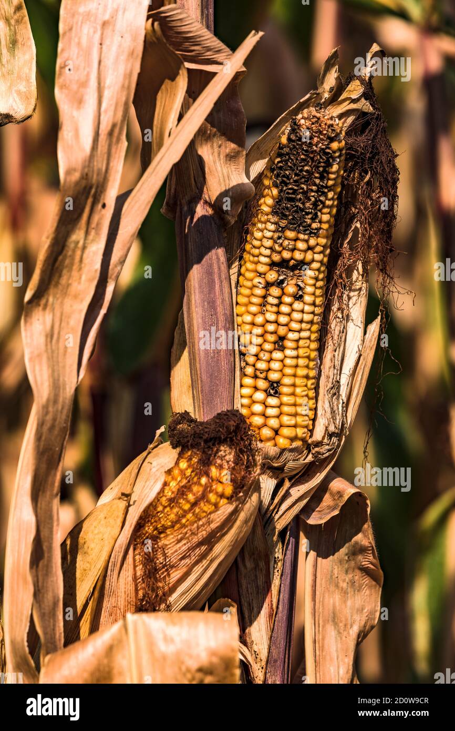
Check whether the width of the corn cob located at <289, 280> is under 1.8cm.
Answer: no
Tell me how long the corn cob located at <289, 280> is, end to end. Tell me briefly.
Answer: Roughly 17.1cm at its longest.
how far is it the corn cob located at <289, 280> to the dried leaf located at <325, 464>
Tell me briefly.
Answer: roughly 10.4cm
How far is the corn cob located at <289, 280> from me, looking through this camera? Tell me briefly.
Answer: 49.7cm from the camera.
